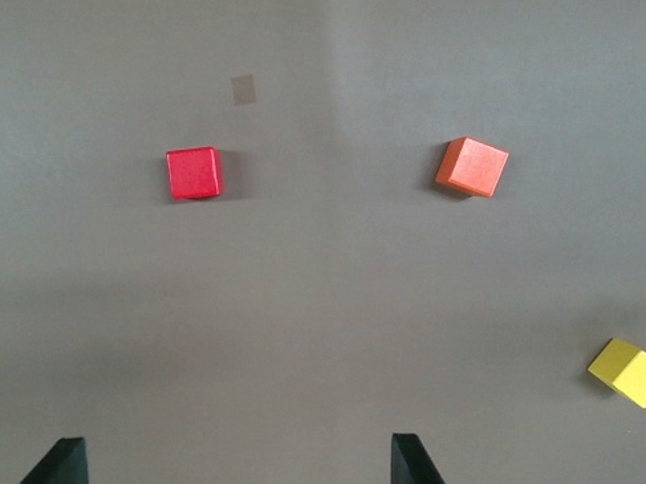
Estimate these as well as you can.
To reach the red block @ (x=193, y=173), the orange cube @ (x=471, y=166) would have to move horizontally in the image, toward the left.
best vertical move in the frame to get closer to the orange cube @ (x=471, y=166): up
